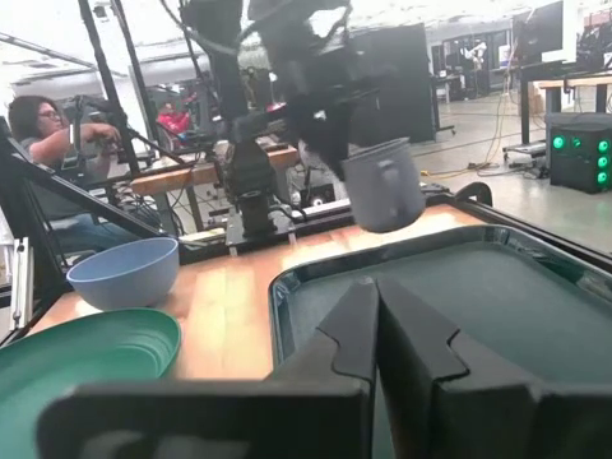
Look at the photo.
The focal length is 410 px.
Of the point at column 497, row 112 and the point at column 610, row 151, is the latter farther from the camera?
no
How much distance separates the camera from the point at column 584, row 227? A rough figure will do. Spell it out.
two hundred forty-nine centimetres
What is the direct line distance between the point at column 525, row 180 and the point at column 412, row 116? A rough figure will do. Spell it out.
one hundred sixty-four centimetres
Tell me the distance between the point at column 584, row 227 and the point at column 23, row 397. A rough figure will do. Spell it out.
two hundred ninety-two centimetres
